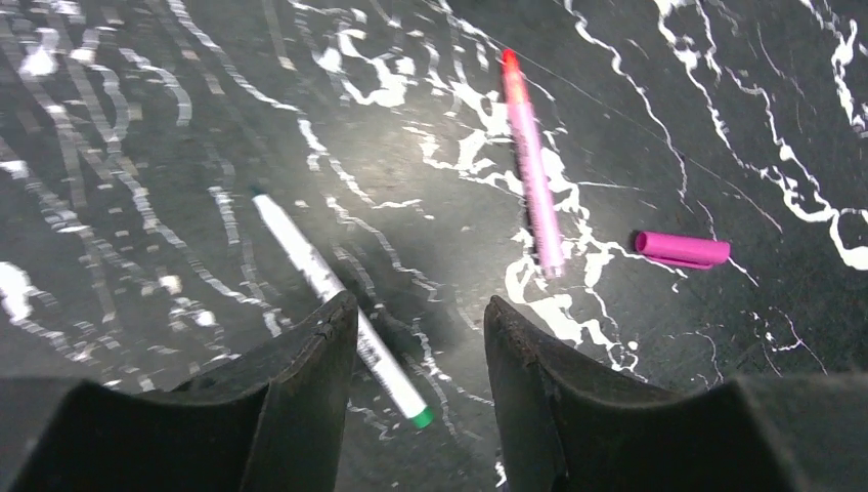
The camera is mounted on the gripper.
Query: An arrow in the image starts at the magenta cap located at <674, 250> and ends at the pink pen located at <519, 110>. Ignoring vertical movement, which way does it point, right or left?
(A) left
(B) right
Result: (A)
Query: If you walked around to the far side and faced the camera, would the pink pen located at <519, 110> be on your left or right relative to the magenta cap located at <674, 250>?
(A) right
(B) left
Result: (A)
